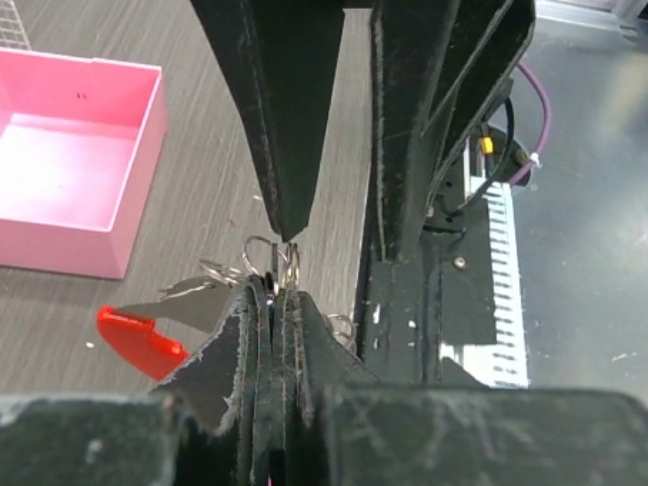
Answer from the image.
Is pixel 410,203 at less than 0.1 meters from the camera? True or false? False.
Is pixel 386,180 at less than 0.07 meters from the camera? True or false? False.
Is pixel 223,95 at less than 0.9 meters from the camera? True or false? True.
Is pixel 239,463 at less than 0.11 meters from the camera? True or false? True.
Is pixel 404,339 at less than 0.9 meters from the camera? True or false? True.
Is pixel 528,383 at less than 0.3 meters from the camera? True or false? False.
